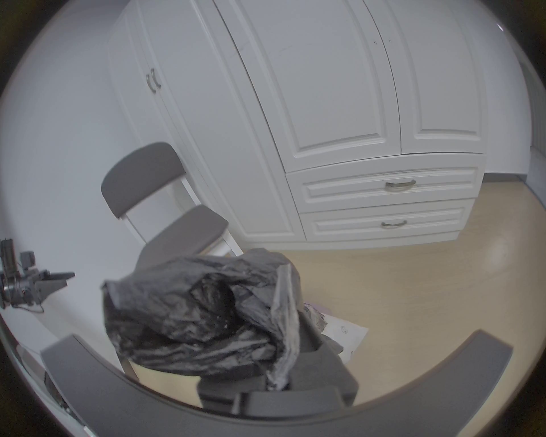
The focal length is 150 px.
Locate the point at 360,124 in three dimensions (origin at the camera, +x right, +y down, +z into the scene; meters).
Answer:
(0.254, -0.274, 0.344)

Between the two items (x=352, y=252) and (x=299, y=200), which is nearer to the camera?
(x=299, y=200)

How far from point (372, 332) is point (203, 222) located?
0.694 m

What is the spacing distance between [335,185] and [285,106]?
305 mm

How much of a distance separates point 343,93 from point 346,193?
0.327 metres

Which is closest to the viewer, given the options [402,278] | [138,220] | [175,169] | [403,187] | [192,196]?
[403,187]

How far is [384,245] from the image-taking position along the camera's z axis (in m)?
0.593

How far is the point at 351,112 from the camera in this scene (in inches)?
13.09

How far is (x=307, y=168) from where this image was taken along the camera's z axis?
1.602 ft

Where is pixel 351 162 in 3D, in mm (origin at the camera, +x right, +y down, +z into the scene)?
(253, -180, 420)

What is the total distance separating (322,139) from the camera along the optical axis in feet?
1.353

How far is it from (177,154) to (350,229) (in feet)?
2.904

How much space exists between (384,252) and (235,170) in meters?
0.775

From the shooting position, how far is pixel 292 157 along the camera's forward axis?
481 millimetres

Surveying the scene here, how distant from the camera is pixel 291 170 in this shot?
51.2 cm

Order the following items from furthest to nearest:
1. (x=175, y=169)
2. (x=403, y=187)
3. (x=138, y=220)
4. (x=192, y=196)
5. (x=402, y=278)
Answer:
(x=138, y=220) → (x=192, y=196) → (x=175, y=169) → (x=402, y=278) → (x=403, y=187)

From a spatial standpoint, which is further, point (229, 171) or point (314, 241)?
point (314, 241)

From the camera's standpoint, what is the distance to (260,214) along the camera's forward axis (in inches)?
27.79

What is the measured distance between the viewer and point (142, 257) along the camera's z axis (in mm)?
445

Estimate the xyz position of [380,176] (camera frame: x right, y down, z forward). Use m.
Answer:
(0.357, -0.139, 0.411)

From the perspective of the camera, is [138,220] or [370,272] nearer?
[370,272]

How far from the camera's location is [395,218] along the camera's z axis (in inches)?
19.20

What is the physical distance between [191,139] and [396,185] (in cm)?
80.9
